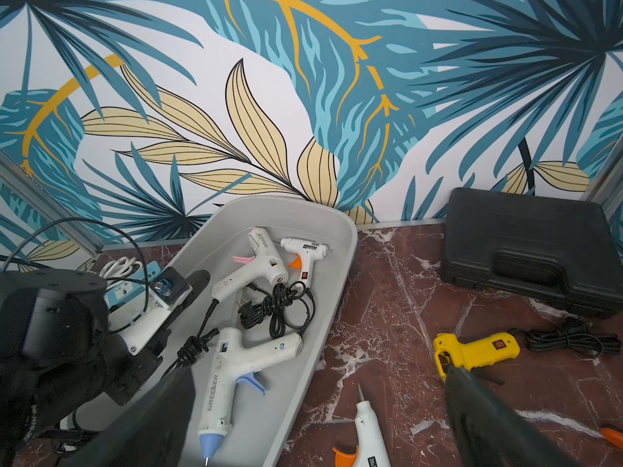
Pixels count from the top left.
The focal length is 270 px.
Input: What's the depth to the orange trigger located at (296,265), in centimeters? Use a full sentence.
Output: In camera coordinates, the orange trigger located at (296,265) has a depth of 54.7 cm.
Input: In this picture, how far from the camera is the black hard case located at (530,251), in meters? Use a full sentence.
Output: The black hard case located at (530,251) appears at a camera distance of 0.411 m.
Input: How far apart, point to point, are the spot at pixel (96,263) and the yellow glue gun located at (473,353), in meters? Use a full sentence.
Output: Going straight from the spot at pixel (96,263) to the yellow glue gun located at (473,353) covers 0.849 m.
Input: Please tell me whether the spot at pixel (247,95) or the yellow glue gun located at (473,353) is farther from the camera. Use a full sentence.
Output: Comparing the spot at pixel (247,95) with the yellow glue gun located at (473,353), the object at greater depth is the spot at pixel (247,95).
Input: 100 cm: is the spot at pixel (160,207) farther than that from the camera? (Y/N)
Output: N
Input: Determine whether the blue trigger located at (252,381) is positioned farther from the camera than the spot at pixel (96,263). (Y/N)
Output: N
